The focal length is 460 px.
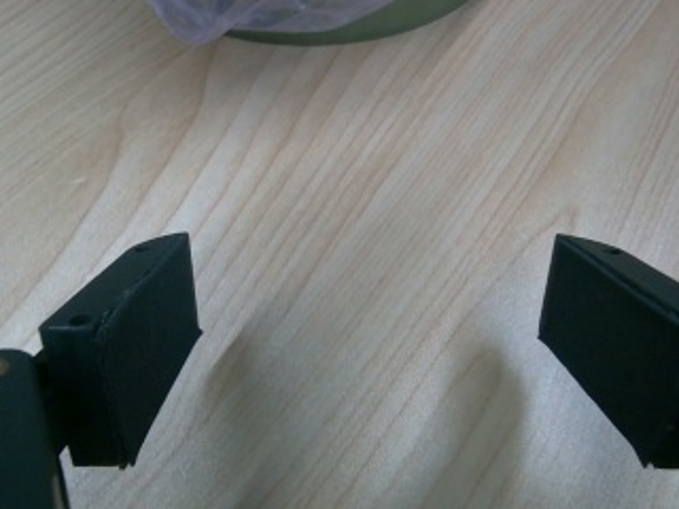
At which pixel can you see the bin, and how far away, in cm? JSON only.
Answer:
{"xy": [351, 22], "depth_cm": 15.1}

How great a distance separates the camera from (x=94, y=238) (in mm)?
125

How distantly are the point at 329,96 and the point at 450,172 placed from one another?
0.154 ft

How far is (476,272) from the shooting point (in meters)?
0.12

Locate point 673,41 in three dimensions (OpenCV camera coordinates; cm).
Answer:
(12.0, -7.6, 16.5)

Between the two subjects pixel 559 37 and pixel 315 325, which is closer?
pixel 315 325

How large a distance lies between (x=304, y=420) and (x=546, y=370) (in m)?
0.06

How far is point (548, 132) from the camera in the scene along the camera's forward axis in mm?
145

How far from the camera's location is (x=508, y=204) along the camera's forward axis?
13.3cm

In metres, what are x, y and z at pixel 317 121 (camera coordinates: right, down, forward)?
(-0.007, -0.042, 0.145)

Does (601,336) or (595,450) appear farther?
(595,450)

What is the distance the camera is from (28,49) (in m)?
0.16

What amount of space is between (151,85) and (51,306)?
7.8cm

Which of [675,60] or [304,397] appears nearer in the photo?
[304,397]

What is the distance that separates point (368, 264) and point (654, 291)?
0.217 feet

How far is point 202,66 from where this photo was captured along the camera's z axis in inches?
6.11

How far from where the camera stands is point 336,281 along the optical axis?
0.396 ft

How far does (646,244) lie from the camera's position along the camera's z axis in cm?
12.8
